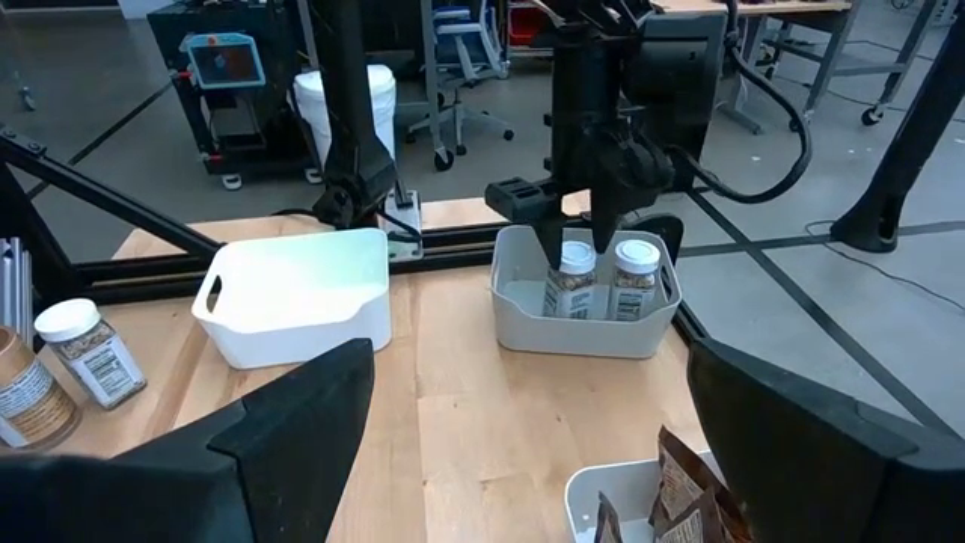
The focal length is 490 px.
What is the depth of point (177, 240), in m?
0.579
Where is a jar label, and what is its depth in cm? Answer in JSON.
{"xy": [106, 368], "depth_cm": 45.9}
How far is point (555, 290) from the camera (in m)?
0.520
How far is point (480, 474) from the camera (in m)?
0.425
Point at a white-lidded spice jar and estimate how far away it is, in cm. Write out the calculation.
Location: (71, 326)
Opposite edges: (56, 305), (127, 398)
Size in pixels = √((127 − 56)² + (398 − 305)²) = 117 px
Real size ≈ 11.0 cm
Depth = focal length × real size / size in pixels = 490 × 11.0 / 117 = 46.1 cm
